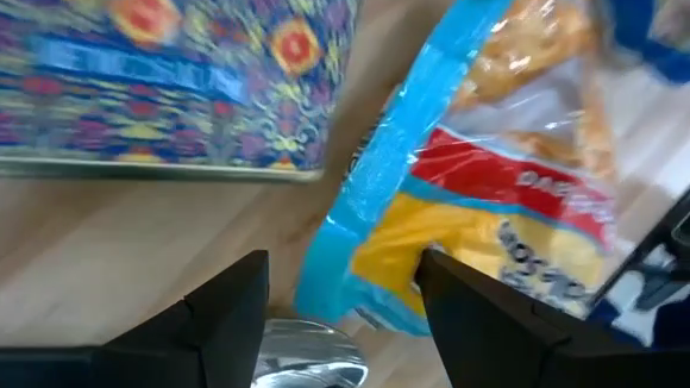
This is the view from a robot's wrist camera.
How far across, left or right, is the patterned tin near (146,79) from the jaws? 3.2 centimetres left.
Do the fingers need to come up or go down in the wrist cam's view to aim at the patterned tin? Up.
